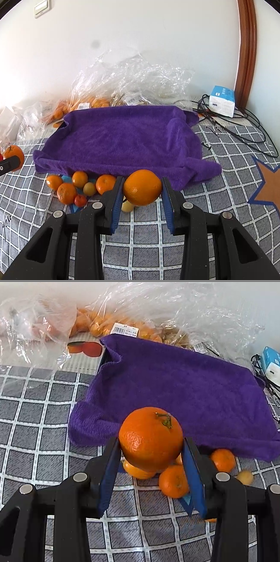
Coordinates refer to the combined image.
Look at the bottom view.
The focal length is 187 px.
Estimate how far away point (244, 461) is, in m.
0.268
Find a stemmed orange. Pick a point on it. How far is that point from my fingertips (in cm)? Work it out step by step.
Where the fingertips would meet: pixel (150, 443), depth ≈ 13.1 cm
Stemmed orange: pixel (151, 438), depth ≈ 10.4 cm
Forward = object depth - fingertip depth = 10.4 - 13.1 = -2.7 cm
Right of the fingertips ≈ 0.0 cm
Down from the fingertips ≈ -1.0 cm
Distance = sqrt(forward^2 + right^2 + down^2) = sqrt((-2.7)^2 + 0.0^2 + (-1.0)^2) = 2.9 cm
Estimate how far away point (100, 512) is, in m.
0.064
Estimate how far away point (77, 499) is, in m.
0.062
